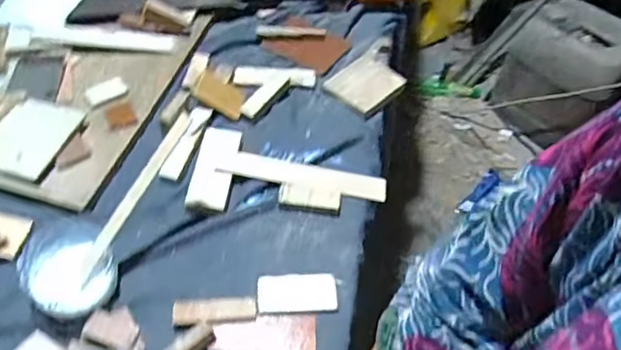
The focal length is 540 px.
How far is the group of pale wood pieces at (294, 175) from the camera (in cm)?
65.8
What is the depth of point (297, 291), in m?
0.57
